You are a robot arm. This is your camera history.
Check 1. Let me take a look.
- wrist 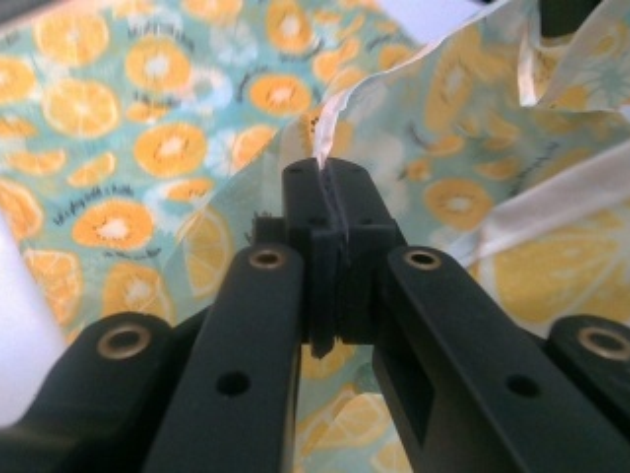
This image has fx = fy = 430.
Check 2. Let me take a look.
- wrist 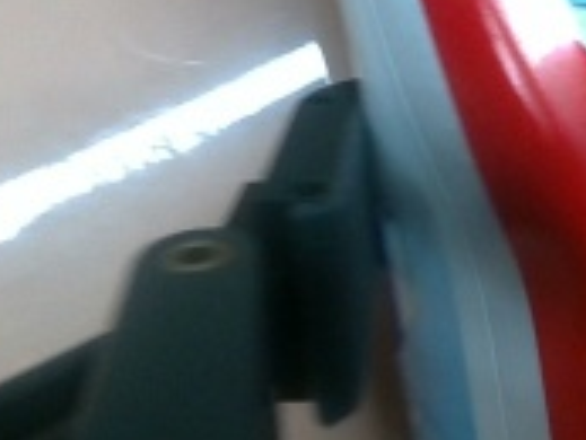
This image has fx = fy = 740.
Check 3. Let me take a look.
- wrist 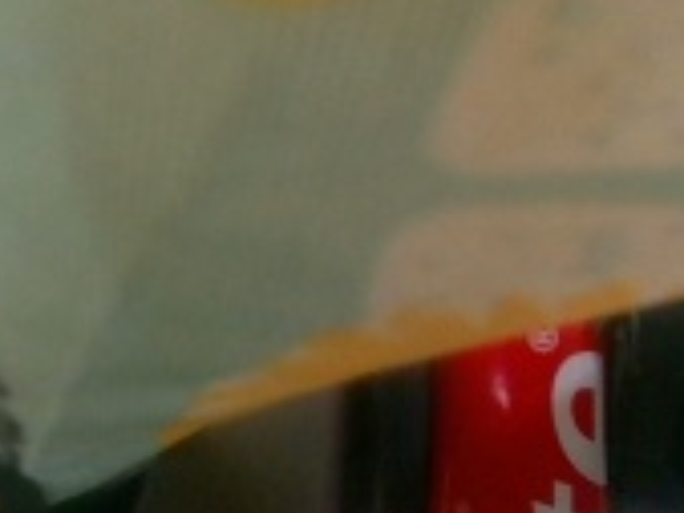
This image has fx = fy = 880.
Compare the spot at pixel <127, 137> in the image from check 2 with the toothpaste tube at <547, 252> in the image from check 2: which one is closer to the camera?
Should be the toothpaste tube at <547, 252> in the image from check 2.

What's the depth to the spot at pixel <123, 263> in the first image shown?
The camera is 22.5 cm from the spot at pixel <123, 263> in the first image shown.

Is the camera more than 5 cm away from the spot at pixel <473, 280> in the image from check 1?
Yes.

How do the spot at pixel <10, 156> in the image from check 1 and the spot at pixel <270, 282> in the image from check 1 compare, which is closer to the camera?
That would be the spot at pixel <270, 282> in the image from check 1.

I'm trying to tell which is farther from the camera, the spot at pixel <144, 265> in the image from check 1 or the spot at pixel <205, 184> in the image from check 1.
The spot at pixel <205, 184> in the image from check 1 is the farther one.

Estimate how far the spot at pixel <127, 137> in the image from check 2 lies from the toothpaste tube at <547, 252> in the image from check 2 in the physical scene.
Somewhere around 6.7 cm.

